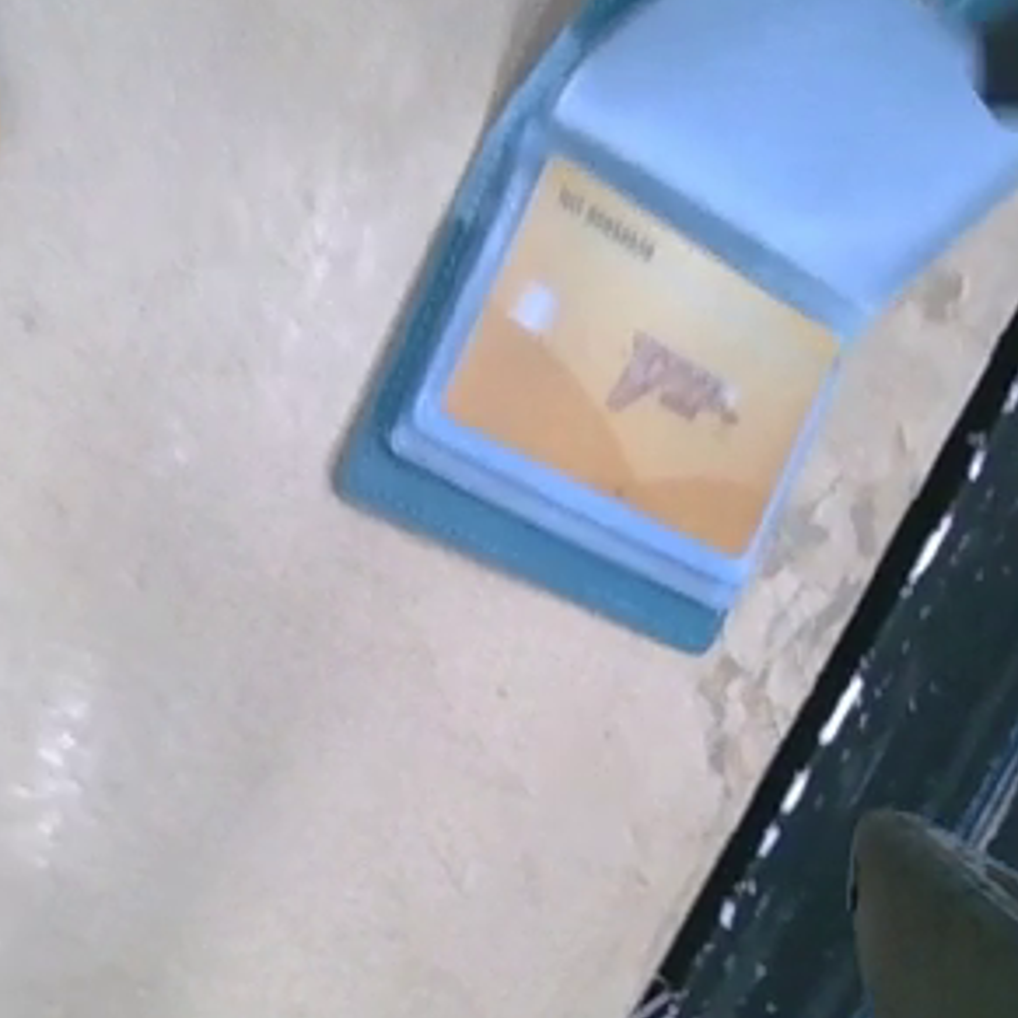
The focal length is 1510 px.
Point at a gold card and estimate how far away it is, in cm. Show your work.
Location: (645, 369)
Opposite edges: (584, 483), (702, 248)
Span in the image = sqrt((702 - 584)^2 + (483 - 248)^2) = 263 px
True span: about 5.3 cm
Distance = focal length * true span / span in the image = 1510 * 5.3 / 263 = 30.4 cm
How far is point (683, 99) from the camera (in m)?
0.284
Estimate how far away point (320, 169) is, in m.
0.278
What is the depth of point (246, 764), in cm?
30.1
